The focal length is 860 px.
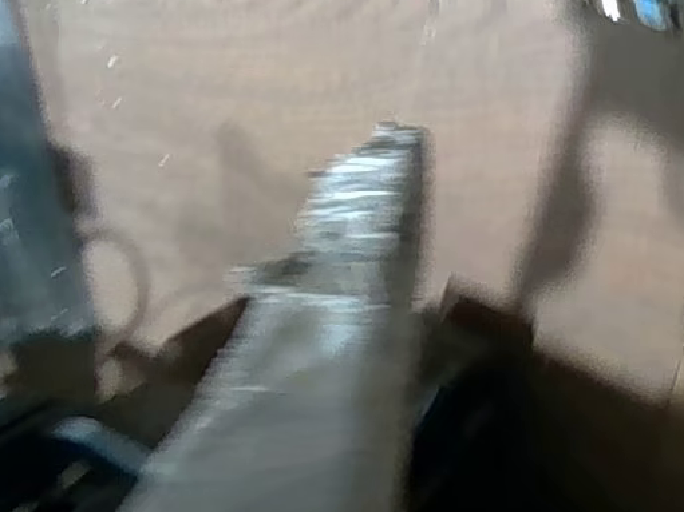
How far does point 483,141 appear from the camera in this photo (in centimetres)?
42.2

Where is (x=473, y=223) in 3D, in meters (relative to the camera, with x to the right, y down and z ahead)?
(0.070, -0.017, 0.448)

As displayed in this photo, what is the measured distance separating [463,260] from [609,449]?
0.131 m

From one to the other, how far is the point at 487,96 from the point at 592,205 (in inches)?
2.91

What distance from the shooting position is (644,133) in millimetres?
366

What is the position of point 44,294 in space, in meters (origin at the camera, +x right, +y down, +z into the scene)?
(-0.213, 0.027, 0.692)

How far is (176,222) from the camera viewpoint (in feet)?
1.971

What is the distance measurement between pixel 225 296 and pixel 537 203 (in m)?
0.258

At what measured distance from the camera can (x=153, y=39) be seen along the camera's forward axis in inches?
21.40

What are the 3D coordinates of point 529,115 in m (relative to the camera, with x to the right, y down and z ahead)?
(0.090, -0.068, 0.400)

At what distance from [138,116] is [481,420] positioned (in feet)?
0.998

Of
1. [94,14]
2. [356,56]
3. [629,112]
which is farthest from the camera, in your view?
[94,14]

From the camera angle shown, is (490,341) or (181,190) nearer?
(490,341)

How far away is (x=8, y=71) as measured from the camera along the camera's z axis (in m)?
0.620

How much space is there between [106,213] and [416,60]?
29.9 centimetres

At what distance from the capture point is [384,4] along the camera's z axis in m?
0.428

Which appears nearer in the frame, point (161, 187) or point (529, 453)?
point (529, 453)

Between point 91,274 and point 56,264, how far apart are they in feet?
0.082

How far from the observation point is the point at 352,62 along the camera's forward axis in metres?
0.455

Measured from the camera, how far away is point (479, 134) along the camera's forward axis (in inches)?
16.63

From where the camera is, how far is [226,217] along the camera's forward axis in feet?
1.859

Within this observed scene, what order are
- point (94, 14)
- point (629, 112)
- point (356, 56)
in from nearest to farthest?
point (629, 112), point (356, 56), point (94, 14)

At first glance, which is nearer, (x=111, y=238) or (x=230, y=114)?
(x=230, y=114)
